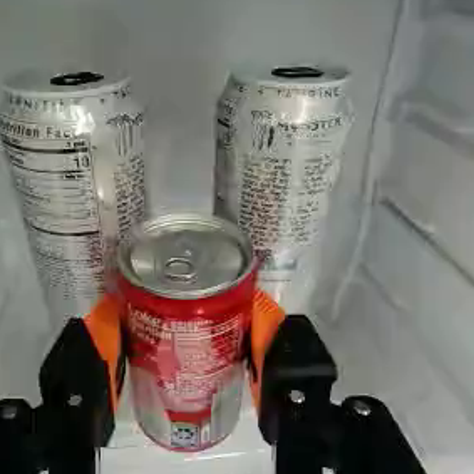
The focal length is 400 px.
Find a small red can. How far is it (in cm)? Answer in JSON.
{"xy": [188, 265], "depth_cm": 15.1}
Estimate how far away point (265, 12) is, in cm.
31.1
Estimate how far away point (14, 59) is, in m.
0.312
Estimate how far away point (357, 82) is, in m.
0.347
